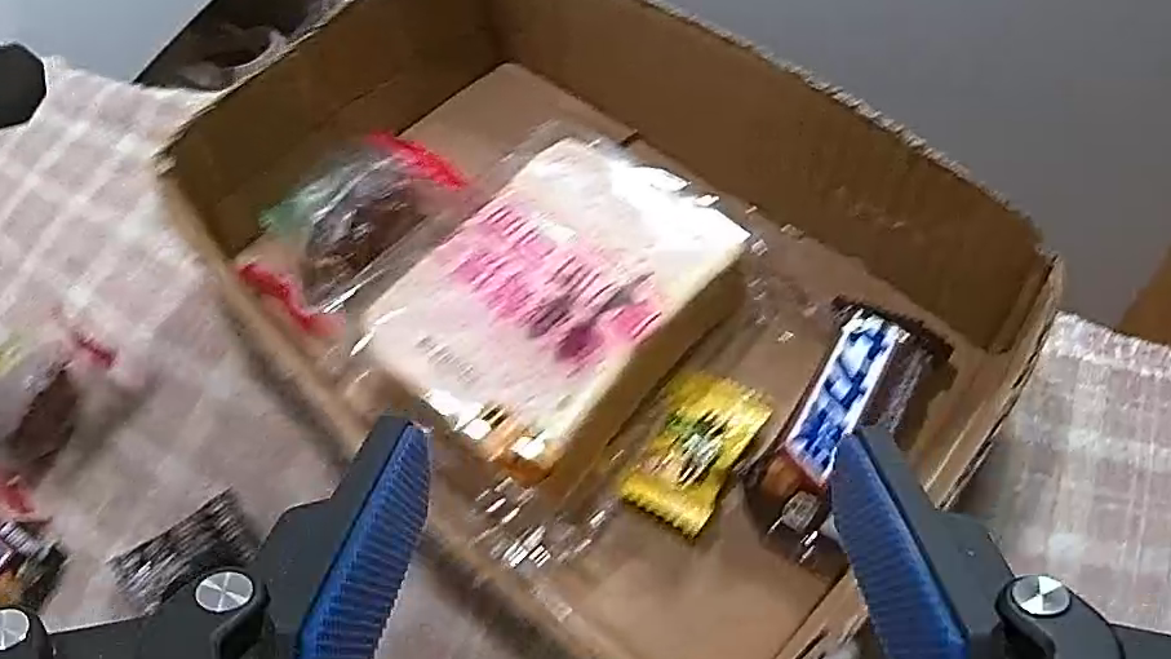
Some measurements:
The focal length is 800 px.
> To line the small dark packet @ (214, 538) up horizontally with the yellow packet @ (709, 421) in the image, which way should it slide, left or right?
(A) left (B) right
(B) right
> If the gripper were directly over the yellow packet @ (709, 421) but should be over the small dark packet @ (214, 538), which way should it shift to correct the error, left or right?
(A) left (B) right
(A) left
